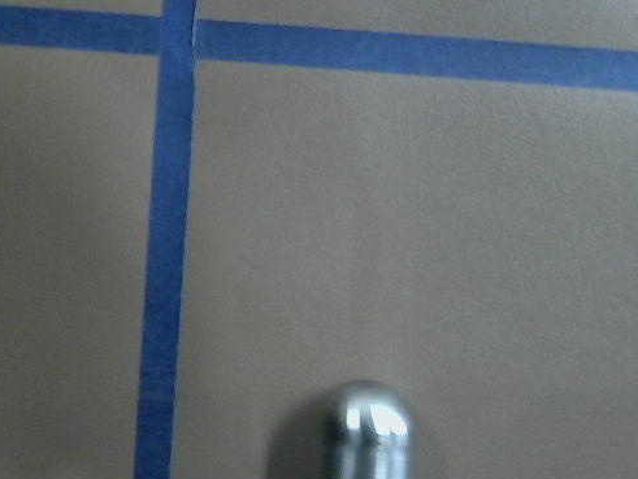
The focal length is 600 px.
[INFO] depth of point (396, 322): 0.154 metres
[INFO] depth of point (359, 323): 0.154 metres
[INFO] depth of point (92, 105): 0.154 metres
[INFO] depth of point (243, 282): 0.155 metres
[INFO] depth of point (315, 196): 0.153 metres
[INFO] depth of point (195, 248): 0.155 metres
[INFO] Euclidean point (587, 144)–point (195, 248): 0.102 metres
